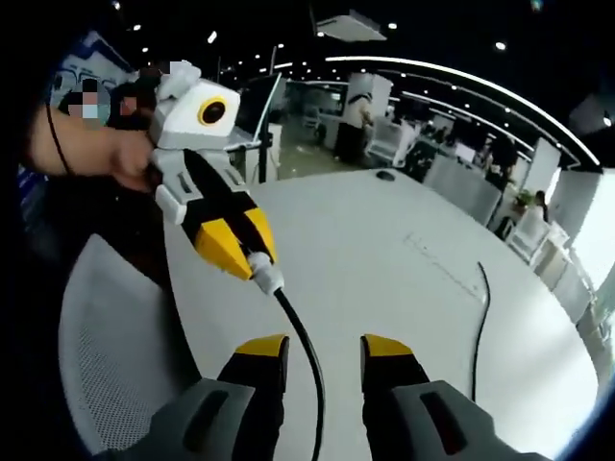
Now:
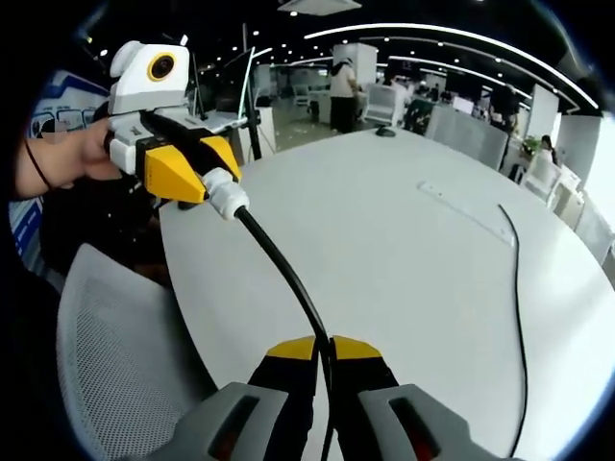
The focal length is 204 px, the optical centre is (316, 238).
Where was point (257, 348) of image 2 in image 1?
hidden
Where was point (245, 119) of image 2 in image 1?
[259, 142]
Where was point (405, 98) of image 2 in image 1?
[410, 139]
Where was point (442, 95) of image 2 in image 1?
[447, 138]
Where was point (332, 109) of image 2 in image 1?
[339, 135]
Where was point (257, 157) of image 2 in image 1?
[262, 180]
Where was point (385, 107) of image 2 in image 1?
[390, 144]
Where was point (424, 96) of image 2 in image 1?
[429, 136]
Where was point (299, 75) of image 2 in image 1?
[312, 95]
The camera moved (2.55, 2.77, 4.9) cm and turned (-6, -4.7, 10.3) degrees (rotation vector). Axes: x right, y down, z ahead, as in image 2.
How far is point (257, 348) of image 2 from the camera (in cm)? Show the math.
Match in image 1: hidden, so can't triangulate
Depth ~ 21.4 cm
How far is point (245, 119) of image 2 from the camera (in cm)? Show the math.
Match in image 1: (259, 142)
Lens distortion: too large to triangulate
Depth ~ 51.8 cm
